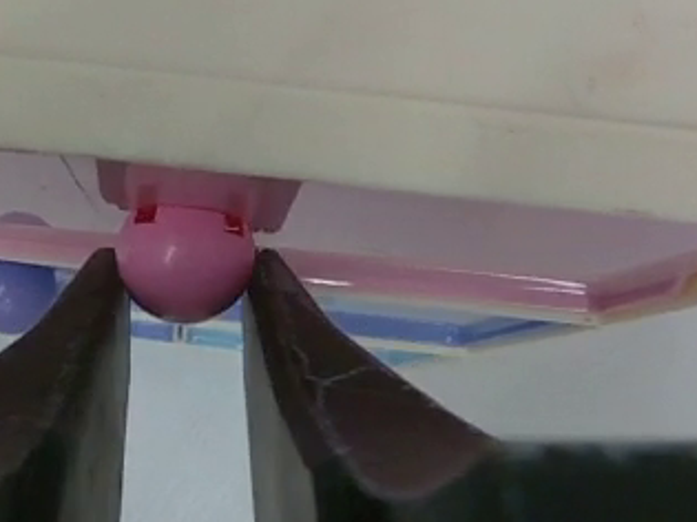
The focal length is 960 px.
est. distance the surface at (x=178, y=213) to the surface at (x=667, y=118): 0.064 meters
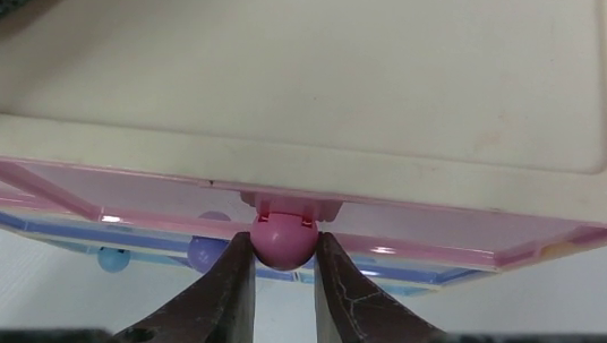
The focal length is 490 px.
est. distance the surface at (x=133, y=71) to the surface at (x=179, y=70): 0.010 meters
